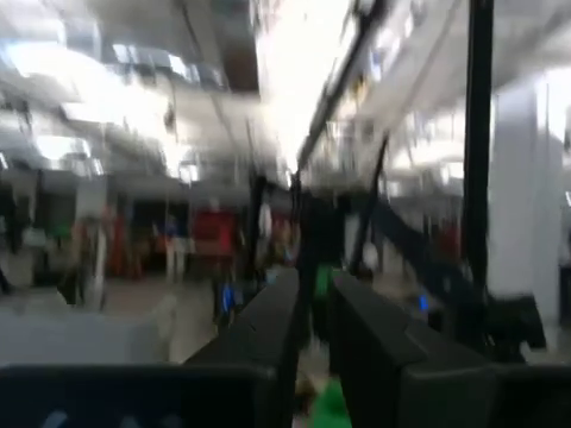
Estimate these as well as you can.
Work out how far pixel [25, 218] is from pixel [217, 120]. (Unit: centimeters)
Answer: That's roughly 217.7 centimeters.
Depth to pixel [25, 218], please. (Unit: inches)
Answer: Estimated at 150.5 inches.
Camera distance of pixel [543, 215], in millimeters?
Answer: Roughly 3055 millimeters.
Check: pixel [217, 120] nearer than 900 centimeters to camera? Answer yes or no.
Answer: Yes
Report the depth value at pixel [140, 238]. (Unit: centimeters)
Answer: I'd estimate 397.5 centimeters.
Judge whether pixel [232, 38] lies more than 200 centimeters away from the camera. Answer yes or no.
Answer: Yes
